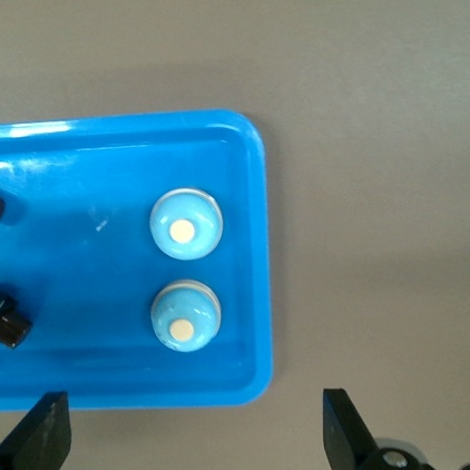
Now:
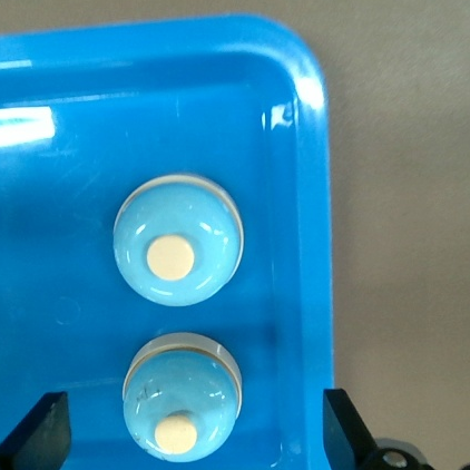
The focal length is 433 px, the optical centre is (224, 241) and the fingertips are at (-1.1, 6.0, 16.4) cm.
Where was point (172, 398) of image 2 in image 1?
[180, 312]
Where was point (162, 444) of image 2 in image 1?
[173, 334]
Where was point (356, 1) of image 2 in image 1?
[285, 98]
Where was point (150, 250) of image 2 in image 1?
[171, 227]
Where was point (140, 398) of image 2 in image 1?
[162, 310]
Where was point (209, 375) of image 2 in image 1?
[202, 302]
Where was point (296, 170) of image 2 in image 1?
[248, 188]
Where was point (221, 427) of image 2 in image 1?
[208, 332]
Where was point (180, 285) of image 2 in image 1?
[187, 247]
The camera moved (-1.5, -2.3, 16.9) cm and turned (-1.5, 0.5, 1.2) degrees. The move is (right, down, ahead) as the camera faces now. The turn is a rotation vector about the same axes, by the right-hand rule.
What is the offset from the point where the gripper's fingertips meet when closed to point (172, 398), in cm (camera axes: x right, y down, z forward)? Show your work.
In image 1: (180, 312)
Lens distortion: small
Without the rotation = (180, 312) rotated by (1.5, -0.5, -1.2) degrees = (178, 301)
Disparity in y = 301 - 398 = -97 px
Pixels from centre = 301 - 241 = 60 px
Depth = (focal length × move down - pixels from centre × move ahead) / disparity = (433 × (-2.3) - 60 × 16.9) / (-97) = (-995.9 - 1014) / (-97) = -2009.9 / (-97) = 20.7 cm
Right of the camera = (x - centre x) × depth / focal length = (172 - 224) × 20.7 / 433 = -2.5 cm
Down from the camera = (y - centre y) × depth / focal length = (398 - 241) × 20.7 / 433 = 7.5 cm
From the fingertips = (right, down, depth) - fingertips = (-2.5, 7.5, 20.7) - (-1.1, 6.0, 16.4) = (-1.4, 1.5, 4.3) cm
Between the fingers? no
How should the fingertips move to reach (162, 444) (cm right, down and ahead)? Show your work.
In image 1: (173, 334)
Lens distortion: small
Without the rotation = (173, 334) rotated by (1.5, -0.5, -1.2) degrees = (171, 323)
Disparity in y = 323 - 444 = -121 px
Pixels from centre = 323 - 241 = 82 px
Depth = (focal length × move down - pixels from centre × move ahead) / disparity = (433 × (-2.3) - 82 × 16.9) / (-121) = (-995.9 - 1385.8) / (-121) = -2381.7 / (-121) = 19.7 cm
Right of the camera = (x - centre x) × depth / focal length = (162 - 224) × 19.7 / 433 = -2.8 cm
Down from the camera = (y - centre y) × depth / focal length = (444 - 241) × 19.7 / 433 = 9.2 cm
From the fingertips = (right, down, depth) - fingertips = (-2.8, 9.2, 19.7) - (-1.1, 6.0, 16.4) = (-1.7, 3.2, 3.3) cm
Between the fingers? no
